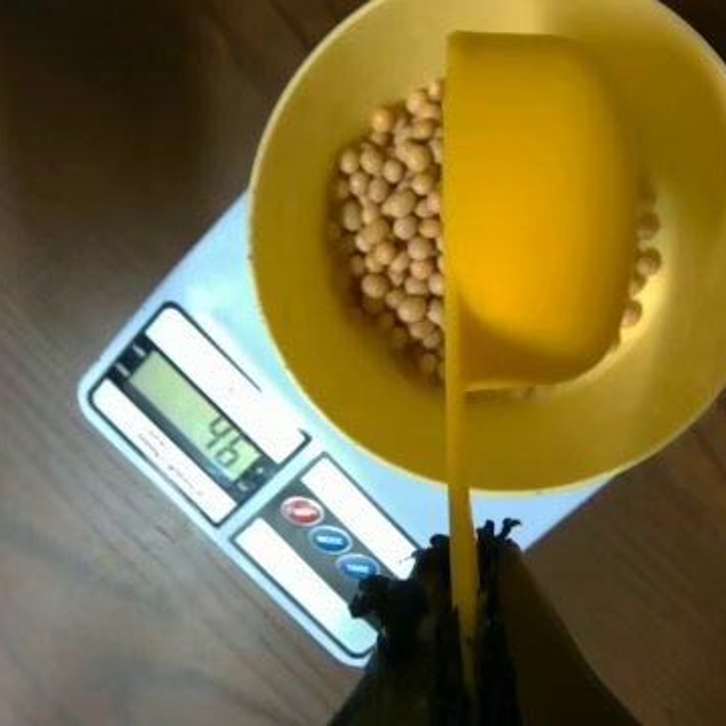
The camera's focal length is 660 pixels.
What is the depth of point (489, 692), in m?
0.060
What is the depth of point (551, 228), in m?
0.103
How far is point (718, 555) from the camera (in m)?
0.246
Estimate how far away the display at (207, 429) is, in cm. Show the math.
Real size ≈ 5.1 cm
Edge pixels: (141, 365), (247, 468)
Size in the image = √((247 - 141)² + (468 - 365)²) = 148 px
Distance from the camera = focal length × real size / size in the image = 660 × 5.1 / 148 = 22.7 cm
